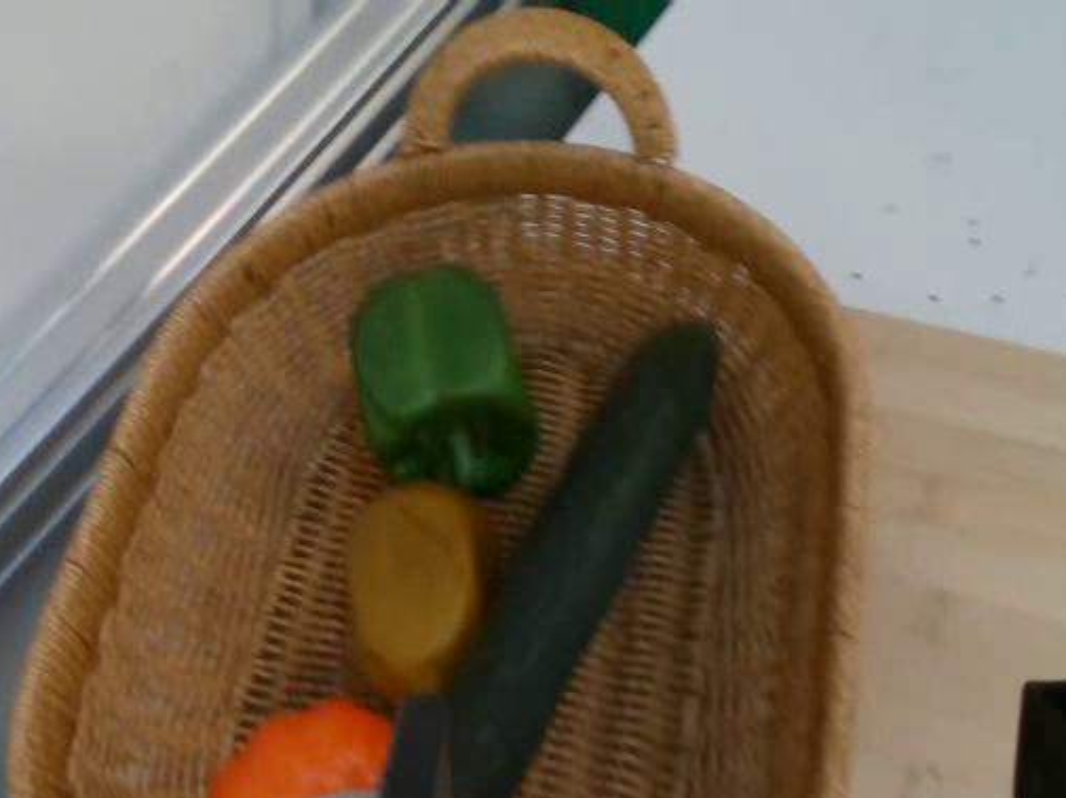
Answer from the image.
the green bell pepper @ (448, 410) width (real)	60 mm
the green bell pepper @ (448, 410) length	85 mm
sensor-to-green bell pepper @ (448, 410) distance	464 mm
